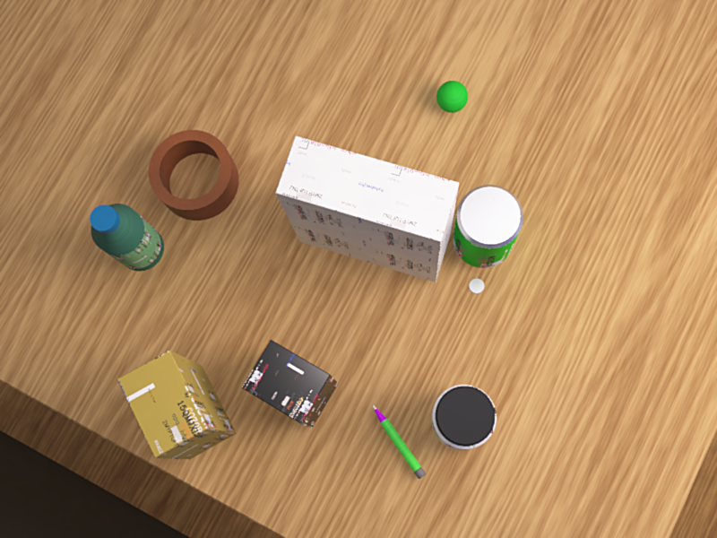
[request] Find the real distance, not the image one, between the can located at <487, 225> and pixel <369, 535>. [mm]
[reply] 383 millimeters
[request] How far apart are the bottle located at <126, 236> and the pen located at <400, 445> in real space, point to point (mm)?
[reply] 397 millimeters
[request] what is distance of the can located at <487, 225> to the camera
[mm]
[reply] 1001 millimeters
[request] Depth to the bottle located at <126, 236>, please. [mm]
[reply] 1021 millimeters
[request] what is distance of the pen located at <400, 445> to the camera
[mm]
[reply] 1053 millimeters
